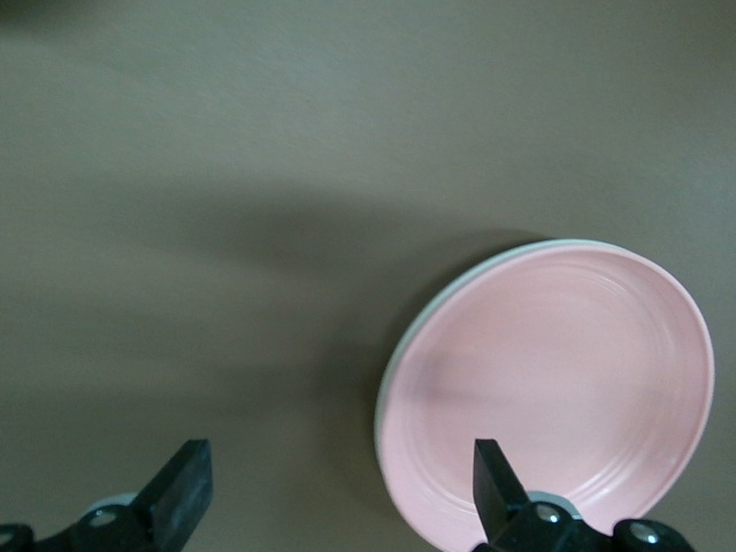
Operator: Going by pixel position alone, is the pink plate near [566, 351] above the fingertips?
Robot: Yes.
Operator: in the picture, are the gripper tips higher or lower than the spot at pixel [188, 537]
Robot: In the picture, the gripper tips appear higher than the spot at pixel [188, 537].
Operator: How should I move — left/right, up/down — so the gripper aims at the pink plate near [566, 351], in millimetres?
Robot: Slide 127 mm to the right and 11 mm up.
